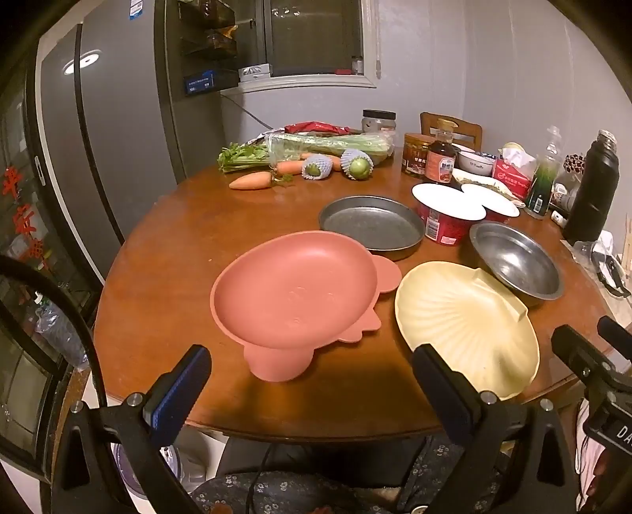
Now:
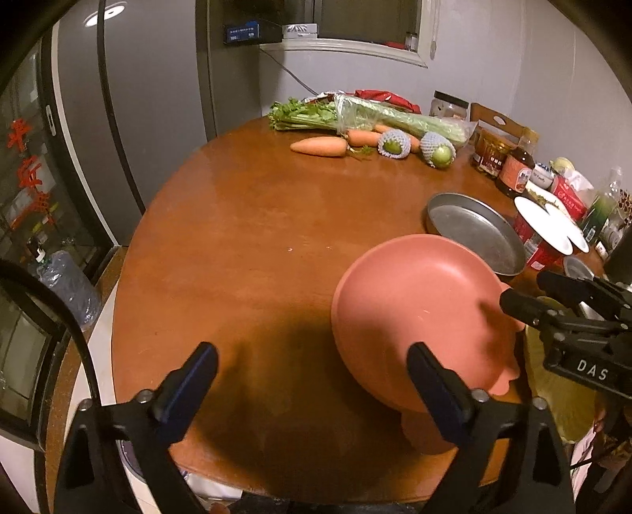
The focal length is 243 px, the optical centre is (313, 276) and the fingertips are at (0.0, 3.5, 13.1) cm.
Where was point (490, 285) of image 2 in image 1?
[362, 259]
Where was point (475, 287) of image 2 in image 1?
[349, 264]
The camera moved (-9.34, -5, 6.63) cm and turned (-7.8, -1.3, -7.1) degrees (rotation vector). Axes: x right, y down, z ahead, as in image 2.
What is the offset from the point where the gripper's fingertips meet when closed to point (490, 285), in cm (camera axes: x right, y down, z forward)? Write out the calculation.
In image 1: (362, 259)
Lens distortion: too large to triangulate
Estimated depth ~ 16.8 cm
Right of the camera ~ 15.2 cm
Down from the camera ~ 0.8 cm
From the fingertips = (right, down, depth) - fingertips = (15.2, 0.8, 16.8) - (0.0, 3.5, 13.1) = (15.2, -2.7, 3.7) cm
Would the fingertips close on that exact spot? no
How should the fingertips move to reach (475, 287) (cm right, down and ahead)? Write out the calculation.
In image 1: (349, 264)
Lens distortion: too large to triangulate
Estimated depth ~ 17.6 cm
Right of the camera ~ 14.0 cm
Down from the camera ~ 1.0 cm
From the fingertips = (right, down, depth) - fingertips = (14.0, 1.0, 17.6) - (0.0, 3.5, 13.1) = (14.0, -2.5, 4.5) cm
Would the fingertips close on that exact spot? no
